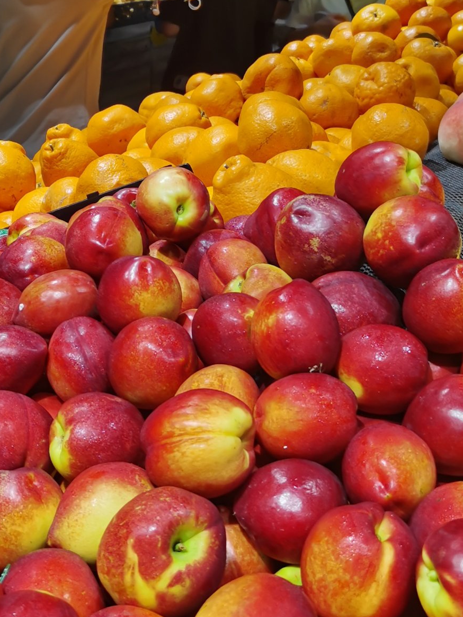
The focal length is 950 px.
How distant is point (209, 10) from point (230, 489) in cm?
421

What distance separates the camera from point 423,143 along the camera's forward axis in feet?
6.84

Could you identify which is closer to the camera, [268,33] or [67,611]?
[67,611]

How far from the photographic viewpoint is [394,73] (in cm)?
239

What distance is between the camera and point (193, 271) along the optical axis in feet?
4.71

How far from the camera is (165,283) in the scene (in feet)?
4.04

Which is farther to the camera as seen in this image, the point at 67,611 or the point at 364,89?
the point at 364,89

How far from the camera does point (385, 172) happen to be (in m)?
1.37

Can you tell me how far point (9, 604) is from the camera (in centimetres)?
85

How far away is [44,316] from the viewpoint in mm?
1274

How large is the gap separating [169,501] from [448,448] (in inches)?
12.9

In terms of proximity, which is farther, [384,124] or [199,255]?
[384,124]

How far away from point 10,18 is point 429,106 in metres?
1.48

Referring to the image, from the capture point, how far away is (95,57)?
342cm

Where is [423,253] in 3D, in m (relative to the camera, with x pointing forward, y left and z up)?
(1.25, -0.25, 0.07)

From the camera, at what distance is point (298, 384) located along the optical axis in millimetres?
1066

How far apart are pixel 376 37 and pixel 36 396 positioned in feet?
6.26

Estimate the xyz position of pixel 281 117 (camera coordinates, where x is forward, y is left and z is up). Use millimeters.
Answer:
(2030, -109, 417)

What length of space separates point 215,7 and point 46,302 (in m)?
3.93

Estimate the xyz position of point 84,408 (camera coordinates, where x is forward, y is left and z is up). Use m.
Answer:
(1.12, 0.17, -0.11)

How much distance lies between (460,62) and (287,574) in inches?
91.0

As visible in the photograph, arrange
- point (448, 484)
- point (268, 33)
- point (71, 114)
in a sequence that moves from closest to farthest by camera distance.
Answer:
point (448, 484) → point (71, 114) → point (268, 33)

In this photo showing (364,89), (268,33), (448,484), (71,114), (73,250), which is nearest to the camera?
(448,484)
